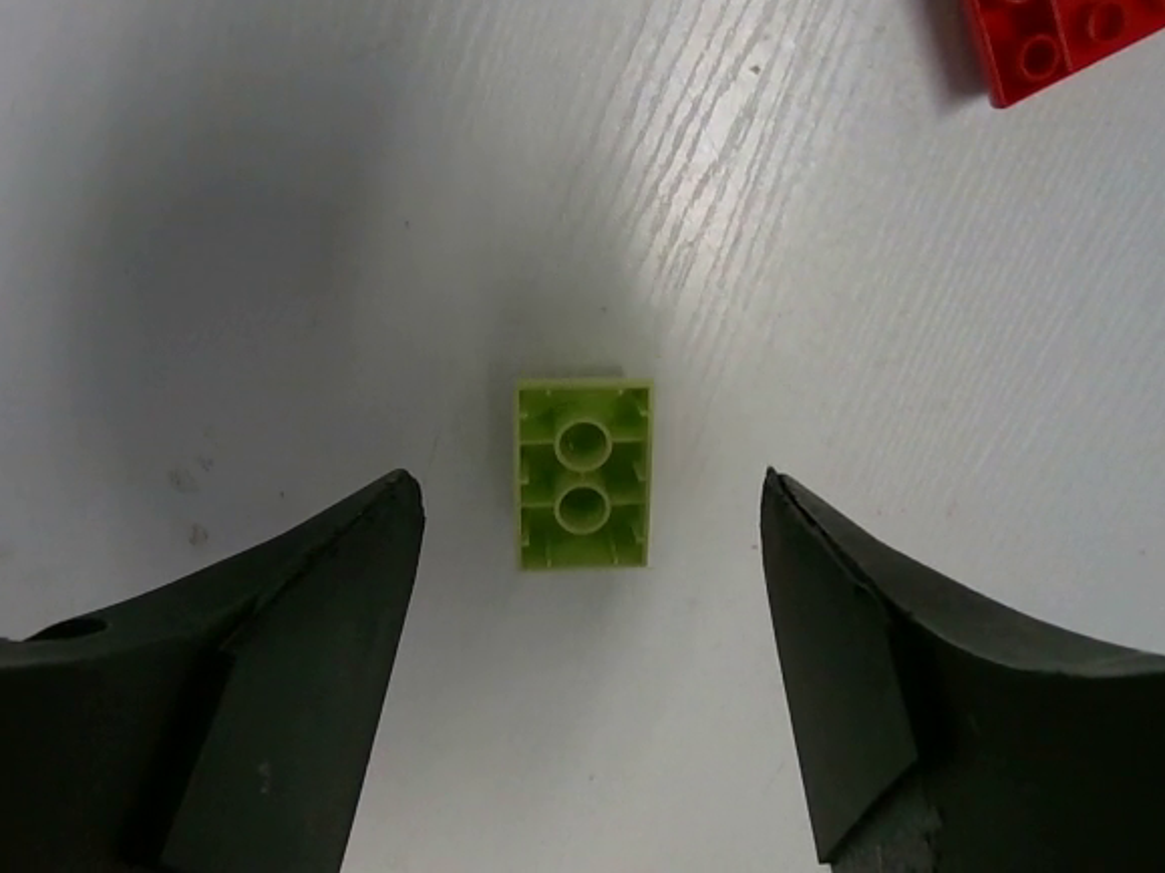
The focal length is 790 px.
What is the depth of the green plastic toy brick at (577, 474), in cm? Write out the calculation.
Physical size: about 3.0 cm
Edges: (518, 474), (648, 474)
Size in the image = 648 - 518 = 130 px
Depth = focal length * physical size / size in the image = 790 * 3.0 / 130 = 18.2 cm
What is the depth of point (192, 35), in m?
0.16
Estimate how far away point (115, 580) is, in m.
0.20
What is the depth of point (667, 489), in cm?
21.0
